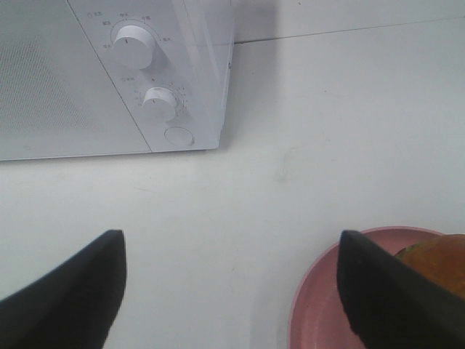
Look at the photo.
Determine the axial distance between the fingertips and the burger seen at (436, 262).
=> Still 11.6 centimetres.
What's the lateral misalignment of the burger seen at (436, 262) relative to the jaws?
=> My estimate is 14.9 centimetres right.
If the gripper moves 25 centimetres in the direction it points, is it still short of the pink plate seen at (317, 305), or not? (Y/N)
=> N.
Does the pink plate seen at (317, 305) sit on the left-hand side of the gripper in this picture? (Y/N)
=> N.
